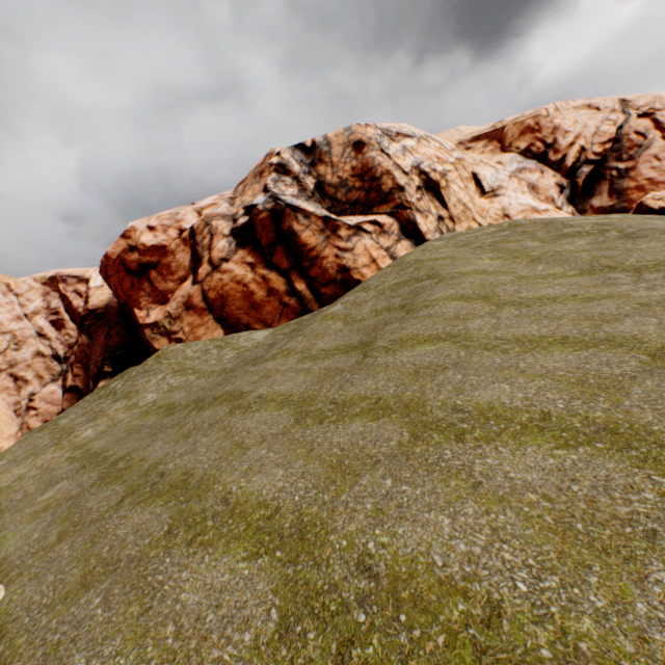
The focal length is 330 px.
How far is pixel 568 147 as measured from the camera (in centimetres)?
3450

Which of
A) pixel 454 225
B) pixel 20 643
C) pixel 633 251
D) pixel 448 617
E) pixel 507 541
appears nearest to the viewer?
pixel 448 617

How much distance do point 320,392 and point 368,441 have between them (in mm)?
3099

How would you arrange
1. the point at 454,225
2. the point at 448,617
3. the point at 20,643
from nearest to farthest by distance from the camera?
the point at 448,617 < the point at 20,643 < the point at 454,225

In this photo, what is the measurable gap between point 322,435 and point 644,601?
4760 mm

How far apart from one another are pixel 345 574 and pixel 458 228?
27818 mm

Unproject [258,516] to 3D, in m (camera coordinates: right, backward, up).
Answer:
(-1.09, -4.89, -2.71)

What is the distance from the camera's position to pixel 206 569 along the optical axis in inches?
167

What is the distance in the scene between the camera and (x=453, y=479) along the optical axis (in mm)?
4258

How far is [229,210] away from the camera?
2605 centimetres

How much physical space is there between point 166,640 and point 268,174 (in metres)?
27.1

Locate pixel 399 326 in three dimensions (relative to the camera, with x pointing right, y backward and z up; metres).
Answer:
(2.21, -10.96, 0.19)

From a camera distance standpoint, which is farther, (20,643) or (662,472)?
(20,643)

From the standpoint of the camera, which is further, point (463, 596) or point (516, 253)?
point (516, 253)

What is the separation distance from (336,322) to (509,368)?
29.7ft

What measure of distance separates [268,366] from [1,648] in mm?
8924

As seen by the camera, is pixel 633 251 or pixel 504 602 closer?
pixel 504 602

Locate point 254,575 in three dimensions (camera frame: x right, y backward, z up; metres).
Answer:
(-0.93, -3.93, -2.87)

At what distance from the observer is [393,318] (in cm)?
1214

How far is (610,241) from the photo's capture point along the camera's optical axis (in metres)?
14.1

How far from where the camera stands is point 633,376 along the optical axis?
17.2ft

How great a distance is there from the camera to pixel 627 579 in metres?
2.74

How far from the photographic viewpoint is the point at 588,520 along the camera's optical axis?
3.32m
